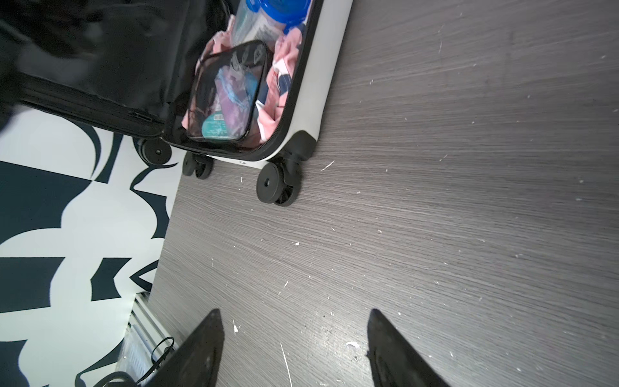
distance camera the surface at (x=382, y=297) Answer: 244 mm
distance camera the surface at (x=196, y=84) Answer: 404 mm
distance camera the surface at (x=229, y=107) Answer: 341 mm
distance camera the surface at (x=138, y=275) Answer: 581 mm
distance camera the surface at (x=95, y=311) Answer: 525 mm
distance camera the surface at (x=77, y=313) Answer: 501 mm
